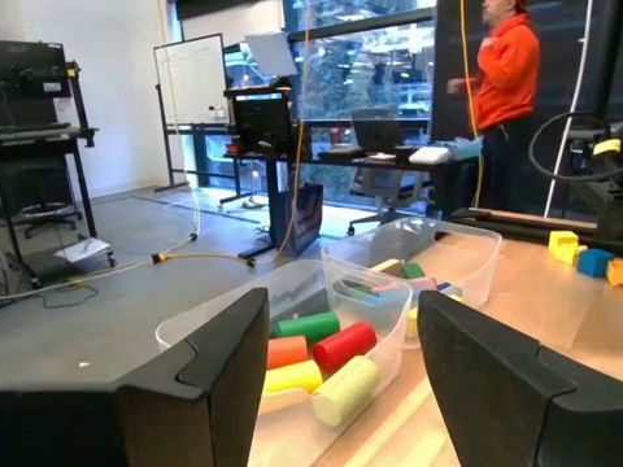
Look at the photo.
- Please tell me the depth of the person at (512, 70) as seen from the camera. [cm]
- That's 234.3 centimeters.
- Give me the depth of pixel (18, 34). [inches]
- I'd estimate 143.7 inches.
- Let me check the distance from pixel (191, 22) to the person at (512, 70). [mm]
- approx 3395 millimeters
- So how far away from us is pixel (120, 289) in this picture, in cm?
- Approximately 259.2 centimeters.
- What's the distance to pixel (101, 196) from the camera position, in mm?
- About 4630 millimeters.
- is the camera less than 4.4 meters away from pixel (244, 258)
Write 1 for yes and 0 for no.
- 1
